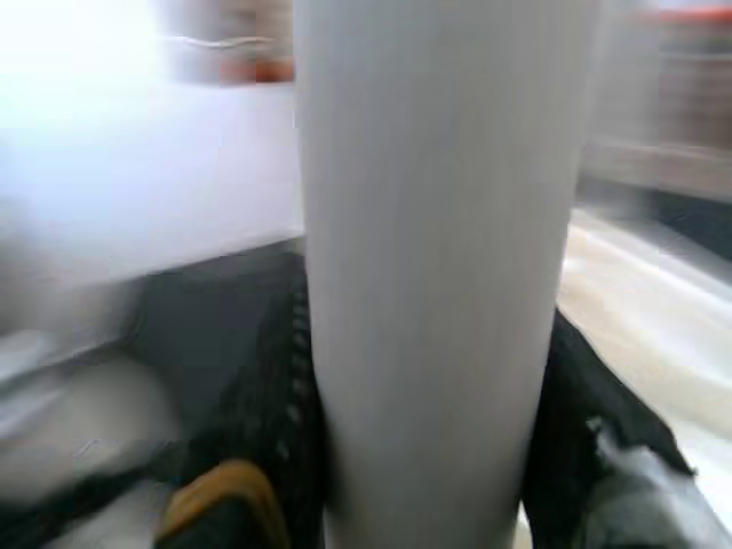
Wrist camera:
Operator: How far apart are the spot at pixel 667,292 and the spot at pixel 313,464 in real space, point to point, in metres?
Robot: about 0.383 metres
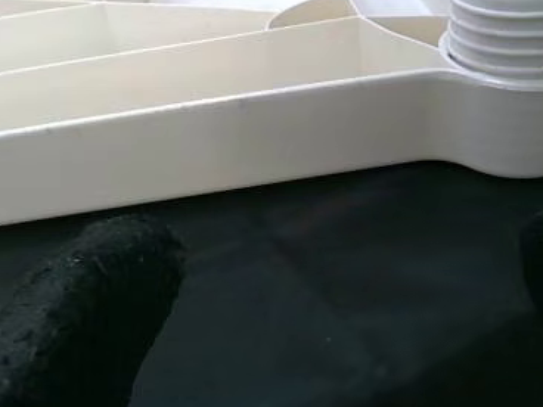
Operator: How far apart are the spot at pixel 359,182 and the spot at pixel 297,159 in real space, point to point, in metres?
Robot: about 0.023 metres
